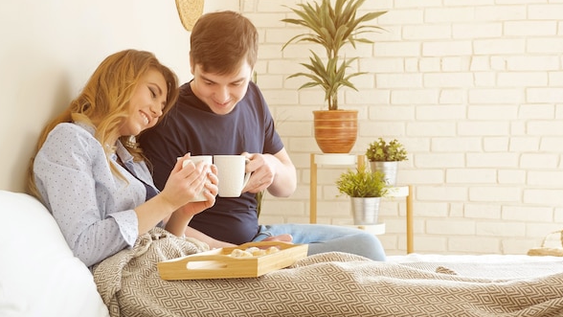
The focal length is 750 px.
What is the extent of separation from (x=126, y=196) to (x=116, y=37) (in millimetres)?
704

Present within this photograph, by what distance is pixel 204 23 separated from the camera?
204 centimetres

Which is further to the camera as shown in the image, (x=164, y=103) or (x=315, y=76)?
(x=315, y=76)

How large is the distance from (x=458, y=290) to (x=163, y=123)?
115cm

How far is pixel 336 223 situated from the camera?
14.0 feet

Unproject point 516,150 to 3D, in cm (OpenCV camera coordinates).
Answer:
(128, -4, 409)

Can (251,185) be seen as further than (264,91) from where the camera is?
No

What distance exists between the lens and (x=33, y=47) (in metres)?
1.64

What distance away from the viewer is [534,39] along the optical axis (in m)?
4.06

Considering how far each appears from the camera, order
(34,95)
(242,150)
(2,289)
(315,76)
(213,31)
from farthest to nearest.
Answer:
1. (315,76)
2. (242,150)
3. (213,31)
4. (34,95)
5. (2,289)

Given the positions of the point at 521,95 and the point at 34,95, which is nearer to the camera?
the point at 34,95

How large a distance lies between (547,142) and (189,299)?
3170 mm

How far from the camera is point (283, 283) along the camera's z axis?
134cm

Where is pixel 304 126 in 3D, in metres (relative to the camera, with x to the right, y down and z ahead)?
(0.13, -0.18, 4.28)

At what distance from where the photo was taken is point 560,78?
13.2 feet

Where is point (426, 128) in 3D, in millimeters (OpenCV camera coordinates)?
(805, -165, 4158)

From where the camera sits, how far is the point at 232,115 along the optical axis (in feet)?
7.71

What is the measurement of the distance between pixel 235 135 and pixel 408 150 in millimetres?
2018

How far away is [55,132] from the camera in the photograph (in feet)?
5.21

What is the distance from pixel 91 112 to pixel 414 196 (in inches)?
107

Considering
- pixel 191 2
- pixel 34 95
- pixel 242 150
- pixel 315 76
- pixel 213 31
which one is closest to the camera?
pixel 34 95

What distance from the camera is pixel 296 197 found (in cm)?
429

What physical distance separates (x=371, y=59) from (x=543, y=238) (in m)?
1.36
